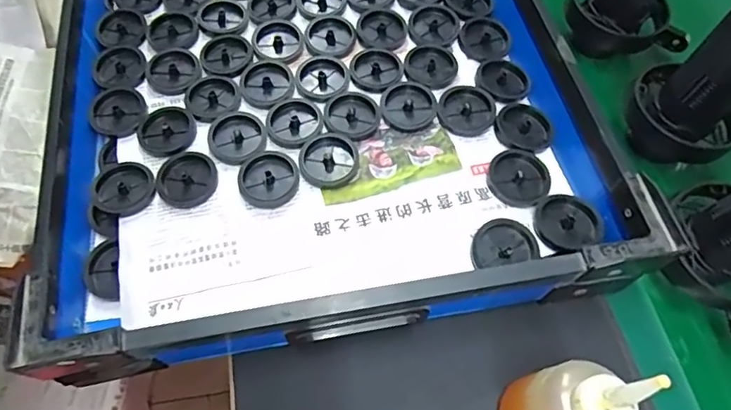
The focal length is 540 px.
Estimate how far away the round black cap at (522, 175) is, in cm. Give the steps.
Endpoints: (486, 179), (550, 179)
Physical size ≈ 5.6 cm
Apparent size = 550 - 486 = 64 px
Distance from the camera = focal length * physical size / apparent size = 540 * 5.6 / 64 = 47.2 cm
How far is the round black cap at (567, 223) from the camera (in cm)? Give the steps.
Endpoints: (533, 224), (601, 224)
Physical size ≈ 5.6 cm
Apparent size = 601 - 533 = 68 px
Distance from the camera = focal length * physical size / apparent size = 540 * 5.6 / 68 = 44.5 cm
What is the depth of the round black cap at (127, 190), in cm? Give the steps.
Endpoints: (92, 189), (155, 189)
Physical size ≈ 5.5 cm
Apparent size = 155 - 92 = 63 px
Distance from the camera = focal length * physical size / apparent size = 540 * 5.5 / 63 = 47.1 cm
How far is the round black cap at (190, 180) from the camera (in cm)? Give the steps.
Endpoints: (156, 180), (218, 180)
Physical size ≈ 5.5 cm
Apparent size = 218 - 156 = 62 px
Distance from the camera = focal length * physical size / apparent size = 540 * 5.5 / 62 = 47.9 cm
